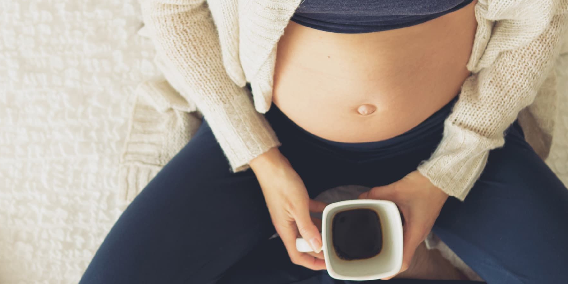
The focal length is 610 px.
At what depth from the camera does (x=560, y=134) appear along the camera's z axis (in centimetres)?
122

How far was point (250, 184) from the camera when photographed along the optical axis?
970mm

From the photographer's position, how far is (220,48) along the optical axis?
91 centimetres

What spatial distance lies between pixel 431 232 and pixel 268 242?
28cm

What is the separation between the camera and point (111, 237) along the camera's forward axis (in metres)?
0.93

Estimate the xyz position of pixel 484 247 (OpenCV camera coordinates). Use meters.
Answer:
(0.29, 0.15, 0.94)

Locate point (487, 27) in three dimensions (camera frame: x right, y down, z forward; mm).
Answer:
(279, -158, 862)

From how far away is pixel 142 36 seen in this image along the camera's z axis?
1.21m

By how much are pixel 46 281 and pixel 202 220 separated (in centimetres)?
43

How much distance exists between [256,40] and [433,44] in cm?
24

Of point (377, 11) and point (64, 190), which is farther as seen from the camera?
point (64, 190)

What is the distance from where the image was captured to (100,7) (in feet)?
3.96

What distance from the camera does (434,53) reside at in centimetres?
84

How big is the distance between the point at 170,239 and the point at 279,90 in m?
0.27

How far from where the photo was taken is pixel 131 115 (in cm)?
115

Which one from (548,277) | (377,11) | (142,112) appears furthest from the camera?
(142,112)

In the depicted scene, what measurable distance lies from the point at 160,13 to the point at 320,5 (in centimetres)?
25

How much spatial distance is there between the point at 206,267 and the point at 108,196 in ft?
1.14

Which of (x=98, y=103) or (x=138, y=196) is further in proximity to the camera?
(x=98, y=103)

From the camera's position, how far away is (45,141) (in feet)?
3.87

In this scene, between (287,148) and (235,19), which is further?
(287,148)

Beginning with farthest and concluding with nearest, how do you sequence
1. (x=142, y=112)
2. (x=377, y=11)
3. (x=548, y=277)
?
(x=142, y=112)
(x=548, y=277)
(x=377, y=11)

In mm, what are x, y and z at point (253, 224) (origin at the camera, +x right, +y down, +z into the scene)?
(-48, 129, 971)
